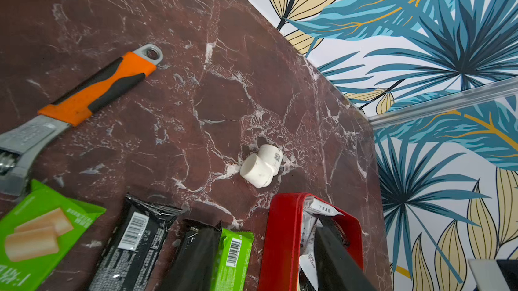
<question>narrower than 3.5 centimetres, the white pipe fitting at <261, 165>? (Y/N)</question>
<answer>N</answer>
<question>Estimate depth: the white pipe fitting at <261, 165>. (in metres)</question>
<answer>0.277 metres</answer>
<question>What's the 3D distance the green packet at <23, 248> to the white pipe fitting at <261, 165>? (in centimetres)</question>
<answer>21.3 centimetres</answer>
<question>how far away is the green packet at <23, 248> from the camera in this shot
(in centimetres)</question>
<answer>13.8 centimetres</answer>
